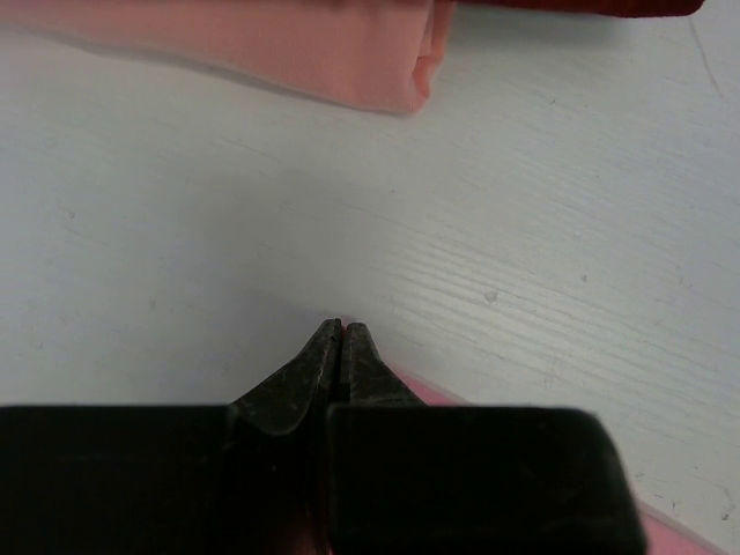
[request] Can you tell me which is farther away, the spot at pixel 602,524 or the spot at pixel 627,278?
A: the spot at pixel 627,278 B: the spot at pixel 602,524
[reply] A
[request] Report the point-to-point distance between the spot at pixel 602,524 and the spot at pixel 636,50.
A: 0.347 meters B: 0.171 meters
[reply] B
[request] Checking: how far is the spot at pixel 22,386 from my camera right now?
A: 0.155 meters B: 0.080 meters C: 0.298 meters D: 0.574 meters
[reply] A
